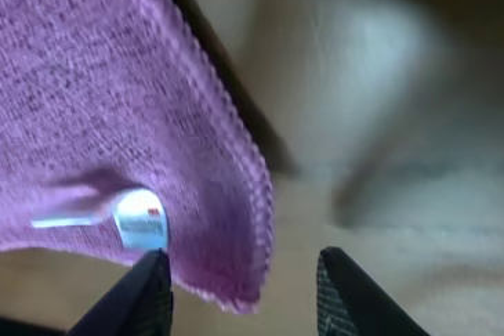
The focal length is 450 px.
How far vertically does the cloth near (14,93) sit from the gripper's forward line, in the gripper's own frame (inches)? Answer in a sentence. -> In the gripper's frame, the cloth near (14,93) sits relative to its pointing line, up or down, at 1.4 inches up.
Determine the axial distance between the fingertips and the cloth near (14,93). Give it in inches. Answer in a sentence. -> Depth-wise, along the approach, the cloth near (14,93) lies in front of the fingers by 0.8 inches.
What is the depth gap between the gripper fingertips and the small white tag near (140,216), along the approach direction only (inches)? Answer in a sentence. -> Along the gripper's pointing direction, the small white tag near (140,216) lies ahead of the fingertips by 0.9 inches.
How far is the cloth near (14,93) displaced sideways from the gripper fingers (inches)? Answer in a sentence. -> The side-to-side move that centers the gripper on the cloth near (14,93) is 2.0 inches left.
how far left or right do the fingers have to go to be in line with the small white tag near (140,216)
Give it in inches. Answer in a sentence. -> The off-center distance of the small white tag near (140,216) from the gripper centerline is 1.0 inches left.
